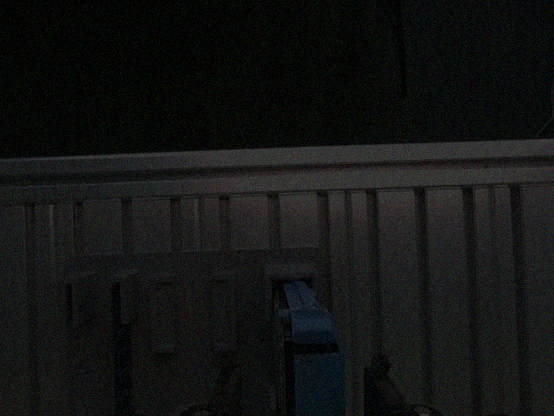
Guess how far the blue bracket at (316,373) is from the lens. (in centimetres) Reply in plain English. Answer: That's 15.7 centimetres.
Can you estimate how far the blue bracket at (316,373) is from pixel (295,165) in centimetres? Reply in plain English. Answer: approx 19.0 centimetres
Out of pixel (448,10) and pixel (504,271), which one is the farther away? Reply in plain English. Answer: Pixel (448,10) is deeper.
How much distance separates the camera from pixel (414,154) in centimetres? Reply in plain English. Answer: It's 31.9 centimetres away.
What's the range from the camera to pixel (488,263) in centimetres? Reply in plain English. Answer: It's roughly 31.7 centimetres from the lens.
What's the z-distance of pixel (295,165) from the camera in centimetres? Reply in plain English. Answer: Looks like 31.8 centimetres.
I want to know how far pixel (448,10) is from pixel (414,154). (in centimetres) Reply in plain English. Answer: Somewhere around 109.0 centimetres.
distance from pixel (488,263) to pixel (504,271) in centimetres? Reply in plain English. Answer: Estimated: 1.5 centimetres.
